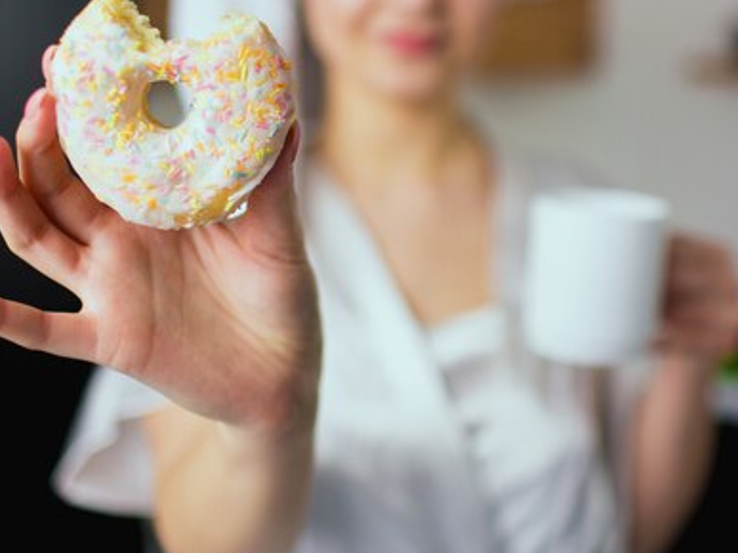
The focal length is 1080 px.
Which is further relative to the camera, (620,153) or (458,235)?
(620,153)

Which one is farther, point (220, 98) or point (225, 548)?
point (225, 548)

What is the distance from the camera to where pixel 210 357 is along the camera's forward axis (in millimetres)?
561

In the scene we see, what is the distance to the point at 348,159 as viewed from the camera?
39.8 inches

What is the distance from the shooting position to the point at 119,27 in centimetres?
51

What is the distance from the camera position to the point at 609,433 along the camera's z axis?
3.64 ft

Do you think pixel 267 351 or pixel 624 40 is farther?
pixel 624 40

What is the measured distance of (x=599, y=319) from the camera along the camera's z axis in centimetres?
85

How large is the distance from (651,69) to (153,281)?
231 cm

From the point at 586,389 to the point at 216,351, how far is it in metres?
0.55

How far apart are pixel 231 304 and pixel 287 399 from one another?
7 centimetres

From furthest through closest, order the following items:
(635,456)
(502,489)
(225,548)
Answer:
(635,456) → (502,489) → (225,548)

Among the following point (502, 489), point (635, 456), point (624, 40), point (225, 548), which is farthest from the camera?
point (624, 40)

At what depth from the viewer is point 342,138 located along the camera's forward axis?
39.9 inches

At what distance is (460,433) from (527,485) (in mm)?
90

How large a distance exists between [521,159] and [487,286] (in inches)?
6.3

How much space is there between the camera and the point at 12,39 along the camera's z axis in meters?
2.44

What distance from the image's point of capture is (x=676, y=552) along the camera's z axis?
78.9 inches

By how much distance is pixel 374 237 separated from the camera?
100 centimetres

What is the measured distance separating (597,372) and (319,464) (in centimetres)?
34

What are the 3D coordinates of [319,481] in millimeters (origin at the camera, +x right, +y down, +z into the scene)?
(-40, 167, 896)

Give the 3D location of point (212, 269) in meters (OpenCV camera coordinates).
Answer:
(-0.08, 0.00, 0.57)

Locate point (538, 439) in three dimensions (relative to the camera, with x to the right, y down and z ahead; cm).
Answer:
(15, 14, 96)
